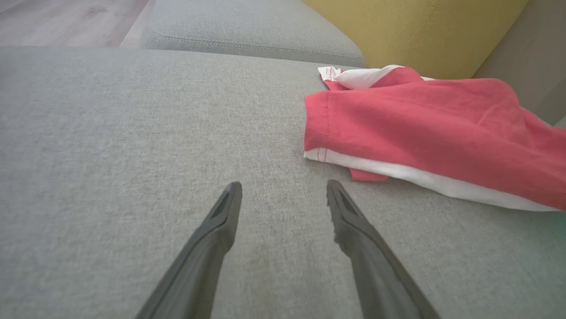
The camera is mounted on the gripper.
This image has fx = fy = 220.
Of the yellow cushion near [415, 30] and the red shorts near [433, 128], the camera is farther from the yellow cushion.
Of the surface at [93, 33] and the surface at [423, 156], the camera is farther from the surface at [93, 33].
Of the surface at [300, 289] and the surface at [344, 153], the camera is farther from the surface at [344, 153].
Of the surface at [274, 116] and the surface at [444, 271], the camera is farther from the surface at [274, 116].
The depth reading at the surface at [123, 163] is 134 mm.
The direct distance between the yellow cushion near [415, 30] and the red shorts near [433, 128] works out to 516 mm.
